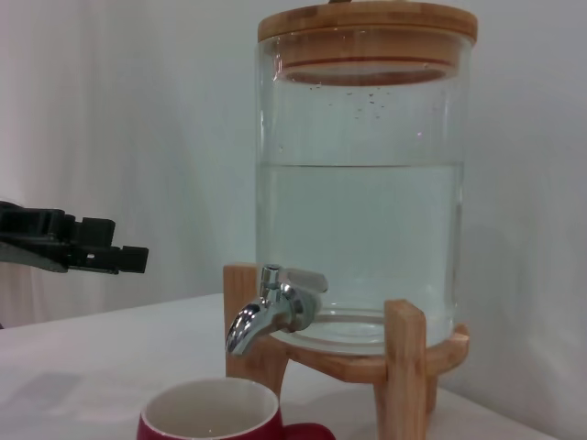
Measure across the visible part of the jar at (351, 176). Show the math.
Real span: about 14.6 cm
Endpoints: (257, 171), (462, 182)
Apparent span = sqrt((462 - 257)^2 + (182 - 171)^2) = 205 px
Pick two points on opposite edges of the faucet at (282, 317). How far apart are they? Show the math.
Real span: about 4.1 cm
Endpoints: (253, 301), (303, 329)
Apparent span = sqrt((303 - 253)^2 + (329 - 301)^2) = 57 px
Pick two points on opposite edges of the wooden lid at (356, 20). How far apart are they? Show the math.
Real span: about 14.3 cm
Endpoints: (262, 20), (476, 22)
Apparent span = sqrt((476 - 262)^2 + (22 - 20)^2) = 214 px
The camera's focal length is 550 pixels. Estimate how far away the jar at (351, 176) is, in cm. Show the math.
Distance from the camera = focal length * real span / apparent span = 550 * 14.6 / 205 = 39.2 cm
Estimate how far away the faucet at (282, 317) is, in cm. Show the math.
Distance from the camera = focal length * real span / apparent span = 550 * 4.1 / 57 = 39.6 cm
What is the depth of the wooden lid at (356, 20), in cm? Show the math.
Distance from the camera = focal length * real span / apparent span = 550 * 14.3 / 214 = 36.8 cm
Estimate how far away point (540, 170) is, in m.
0.483
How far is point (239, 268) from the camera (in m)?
0.468
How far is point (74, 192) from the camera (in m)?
1.488
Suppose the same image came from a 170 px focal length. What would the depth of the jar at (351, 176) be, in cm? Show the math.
Distance from the camera = focal length * real span / apparent span = 170 * 14.6 / 205 = 12.1 cm
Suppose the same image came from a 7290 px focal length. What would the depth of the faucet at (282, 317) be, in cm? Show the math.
Distance from the camera = focal length * real span / apparent span = 7290 * 4.1 / 57 = 524.4 cm
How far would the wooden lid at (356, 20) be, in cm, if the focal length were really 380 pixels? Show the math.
Distance from the camera = focal length * real span / apparent span = 380 * 14.3 / 214 = 25.4 cm
